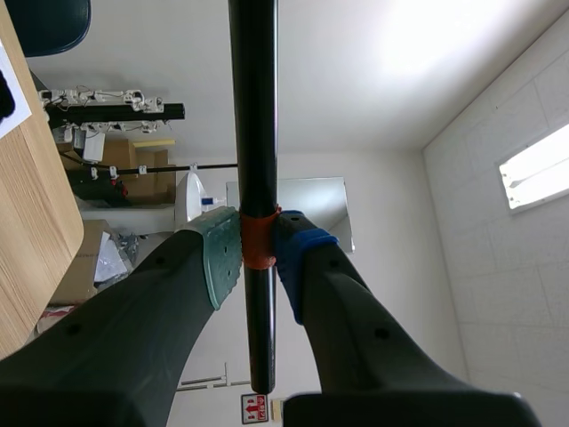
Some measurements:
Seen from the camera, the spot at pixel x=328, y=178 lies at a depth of 109.6 inches.
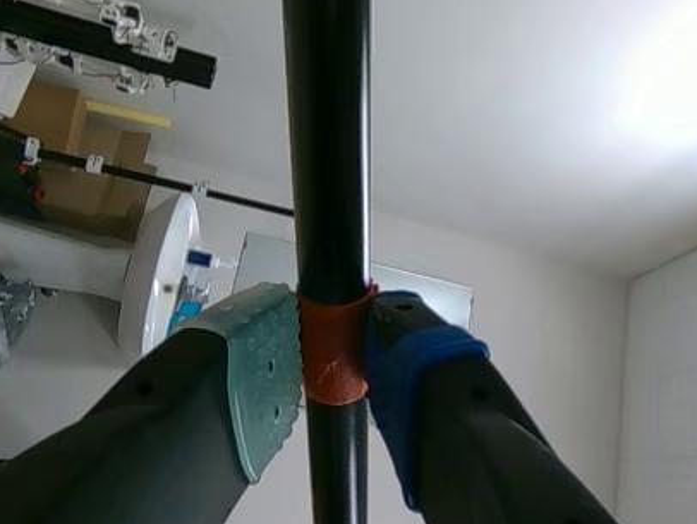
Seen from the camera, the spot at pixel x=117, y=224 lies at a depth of 94.4 inches.
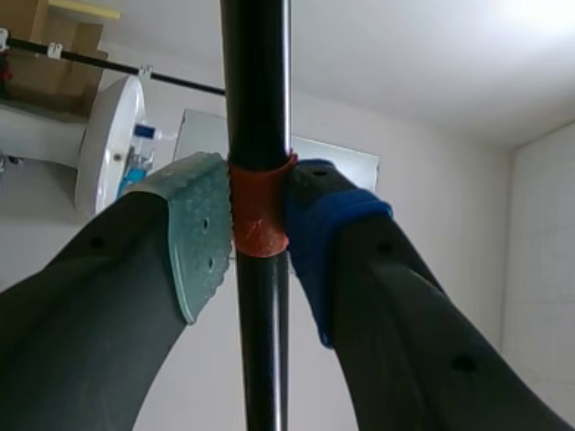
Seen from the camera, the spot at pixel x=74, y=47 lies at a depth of 88.5 inches.
